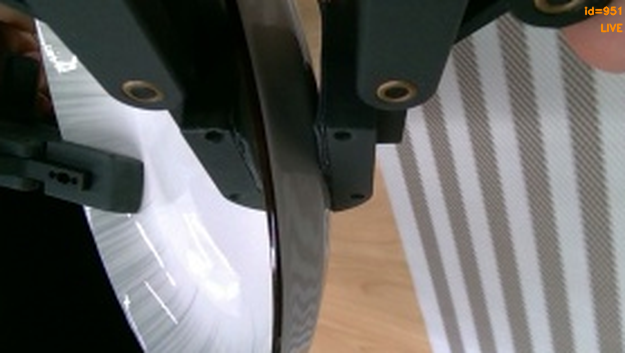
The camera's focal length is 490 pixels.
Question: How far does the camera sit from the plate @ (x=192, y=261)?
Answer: 19.7 centimetres

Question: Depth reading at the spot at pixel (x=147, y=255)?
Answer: 21.3 centimetres

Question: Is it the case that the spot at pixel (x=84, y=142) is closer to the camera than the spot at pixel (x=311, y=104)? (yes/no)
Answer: no

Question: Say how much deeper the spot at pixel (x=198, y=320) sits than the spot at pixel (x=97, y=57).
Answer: 12.6 centimetres

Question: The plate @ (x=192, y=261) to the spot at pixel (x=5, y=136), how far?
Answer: 9.6 centimetres

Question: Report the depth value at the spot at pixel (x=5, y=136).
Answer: 21.1 centimetres

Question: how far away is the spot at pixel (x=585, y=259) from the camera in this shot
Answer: 20.2 centimetres

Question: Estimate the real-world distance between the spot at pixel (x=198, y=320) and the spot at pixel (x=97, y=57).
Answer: 14.6 centimetres

